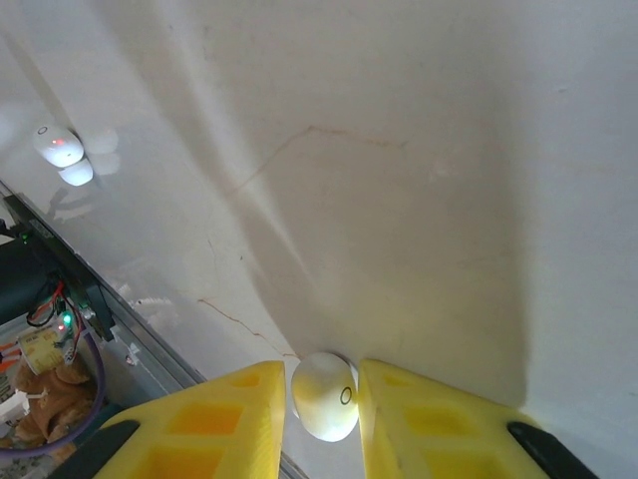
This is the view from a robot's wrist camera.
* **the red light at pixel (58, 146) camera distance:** 15.5 cm
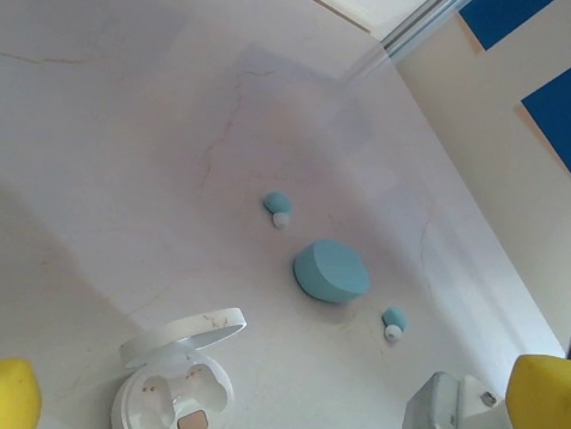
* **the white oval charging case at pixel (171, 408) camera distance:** 20.2 cm
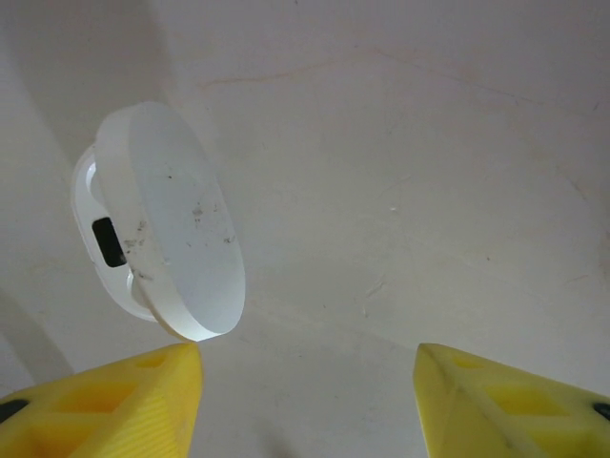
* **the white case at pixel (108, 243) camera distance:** 11.6 cm
